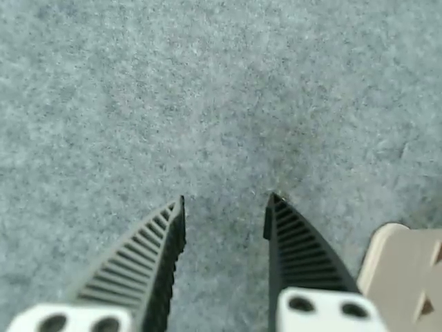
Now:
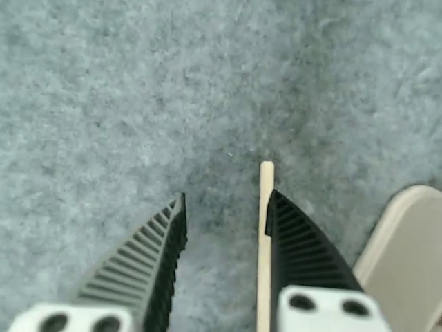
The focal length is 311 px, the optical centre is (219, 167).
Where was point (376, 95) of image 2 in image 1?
[352, 157]
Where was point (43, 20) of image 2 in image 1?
[125, 98]
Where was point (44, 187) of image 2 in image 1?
[112, 213]
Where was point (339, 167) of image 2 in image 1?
[332, 207]
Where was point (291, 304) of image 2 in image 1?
on the gripper
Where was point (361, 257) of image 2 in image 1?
[358, 281]
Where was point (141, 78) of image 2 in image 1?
[189, 138]
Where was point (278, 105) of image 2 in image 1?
[284, 160]
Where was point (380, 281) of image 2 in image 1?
[376, 296]
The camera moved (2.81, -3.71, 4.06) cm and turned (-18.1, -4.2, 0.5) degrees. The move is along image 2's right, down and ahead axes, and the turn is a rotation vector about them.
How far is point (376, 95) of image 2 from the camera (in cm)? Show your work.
Match in image 1: (352, 157)
Lens distortion: small
Without the rotation = (352, 157) rotated by (18.1, 4.2, -0.5) degrees = (389, 50)
Shift in y = 50 - 95 = -45 px
Pixels from centre = 50 - 167 = -117 px
Depth = (focal length * move down - pixels from centre * move ahead) / shift = (311 * (-3.71) - (-117) * 4.06) / (-45) = (-1153.81 - (-475.02)) / (-45) = -678.79 / (-45) = 15.1 cm
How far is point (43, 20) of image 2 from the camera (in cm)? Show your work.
Match in image 1: (125, 98)
Lens distortion: small
Without the rotation = (125, 98) rotated by (18.1, 4.2, -0.5) degrees = (138, -13)
Shift in x = 138 - 43 = 95 px
Pixels from centre = 138 - 219 = -81 px
Depth = (focal length * move right - pixels from centre * move ahead) / shift = (311 * 2.81 - (-81) * 4.06) / 95 = (873.91 - (-328.86)) / 95 = 1202.77 / 95 = 12.7 cm
